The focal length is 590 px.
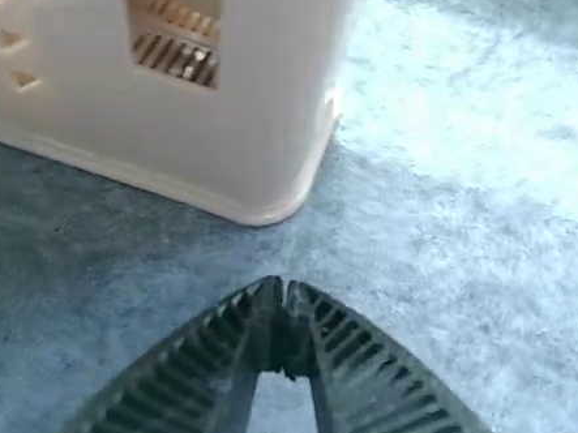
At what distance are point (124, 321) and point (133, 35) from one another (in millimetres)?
78

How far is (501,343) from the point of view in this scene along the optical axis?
177mm

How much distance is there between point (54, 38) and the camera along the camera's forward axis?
0.143m

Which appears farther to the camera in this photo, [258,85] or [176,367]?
[258,85]

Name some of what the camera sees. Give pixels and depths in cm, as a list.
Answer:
- basket (278, 65): 12.8 cm

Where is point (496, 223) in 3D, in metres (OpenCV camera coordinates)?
(0.071, 0.002, 0.199)

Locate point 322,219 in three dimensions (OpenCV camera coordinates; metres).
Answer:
(0.011, 0.001, 0.191)

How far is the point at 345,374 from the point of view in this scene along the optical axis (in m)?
0.098

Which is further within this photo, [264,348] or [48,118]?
[48,118]

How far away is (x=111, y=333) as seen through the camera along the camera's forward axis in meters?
0.166

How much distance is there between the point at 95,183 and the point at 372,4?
138 millimetres

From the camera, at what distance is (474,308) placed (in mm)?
182

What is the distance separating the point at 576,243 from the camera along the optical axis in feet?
0.651

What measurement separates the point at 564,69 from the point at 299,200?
0.137 meters

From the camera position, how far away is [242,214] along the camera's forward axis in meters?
0.185

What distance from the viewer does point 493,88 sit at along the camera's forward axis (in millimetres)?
231

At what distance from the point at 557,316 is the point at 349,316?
102 millimetres
